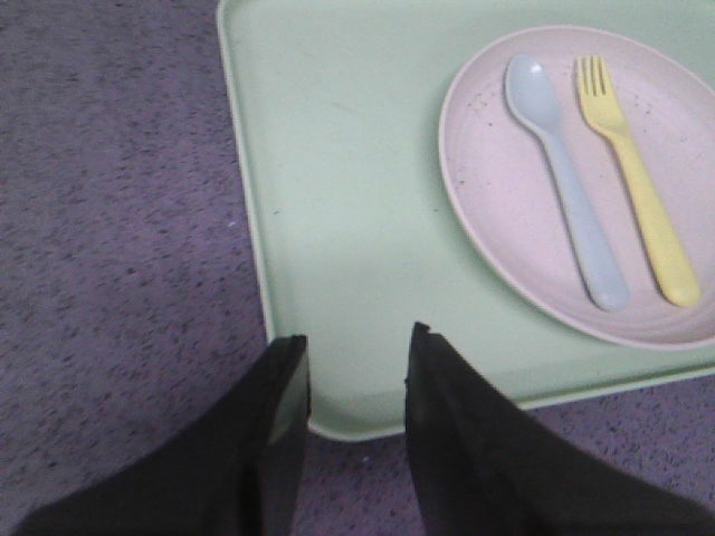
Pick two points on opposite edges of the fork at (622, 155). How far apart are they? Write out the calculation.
Physical size ~ 16.0 cm
Opposite edges: (581, 58), (686, 306)
Size in the image = sqrt((686 - 581)**2 + (306 - 58)**2) = 269 px
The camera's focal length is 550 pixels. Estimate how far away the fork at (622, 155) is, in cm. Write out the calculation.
Depth = focal length * physical size / size in the image = 550 * 16.0 / 269 = 32.7 cm
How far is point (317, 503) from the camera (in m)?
0.231
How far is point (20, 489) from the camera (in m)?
0.213
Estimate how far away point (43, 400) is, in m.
0.227
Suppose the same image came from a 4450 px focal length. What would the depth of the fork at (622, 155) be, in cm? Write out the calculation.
Depth = focal length * physical size / size in the image = 4450 * 16.0 / 269 = 264.7 cm
